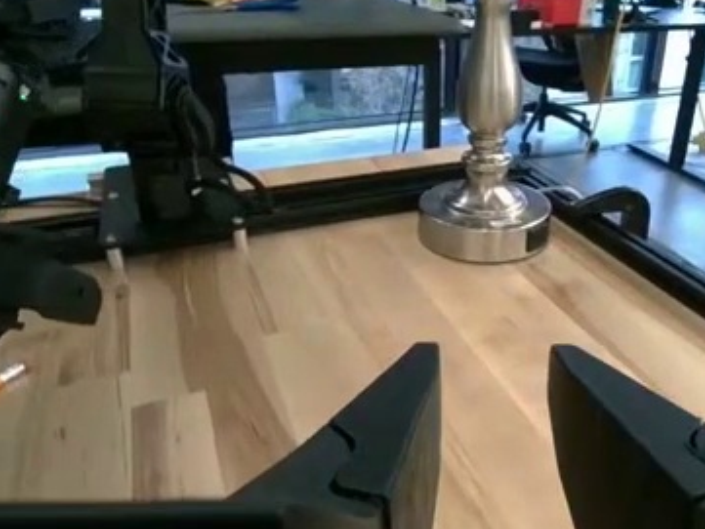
1. What depth does the camera see the point at (682, 231) at? In m, please.
2.603
2. How far is the point at (104, 358) to the point at (194, 168)? In m, please.
0.213
3. How far is the point at (424, 51) from me, looking through this camera? In m, please.
0.946
